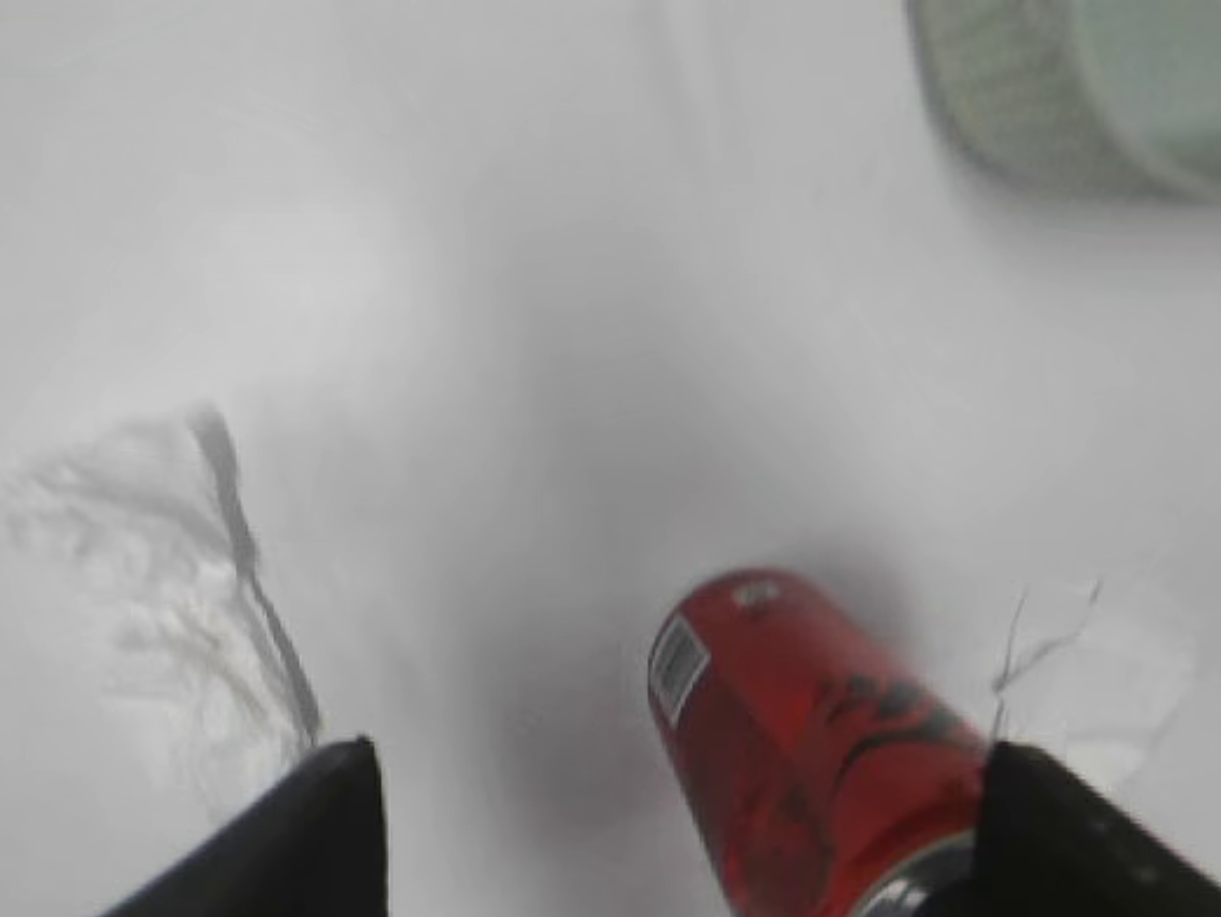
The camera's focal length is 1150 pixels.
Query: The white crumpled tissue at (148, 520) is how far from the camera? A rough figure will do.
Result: 25 cm
